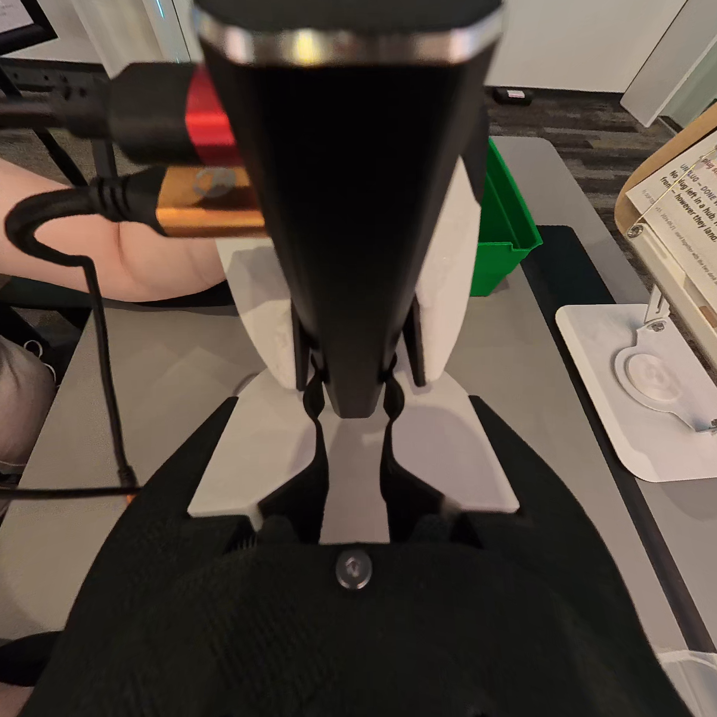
How far do you reckon point column 220, row 486 is from point column 608, row 137?
A: 558.1 cm B: 328.0 cm C: 192.8 cm D: 113.4 cm
-> B
How far do you reckon point column 3, row 33 is from point column 679, row 416?
A: 66.6 cm B: 122.2 cm
-> B
How far do you reckon point column 117, row 30 is from point column 391, row 456?
A: 292.0 cm B: 158.4 cm C: 85.9 cm D: 46.6 cm
-> A
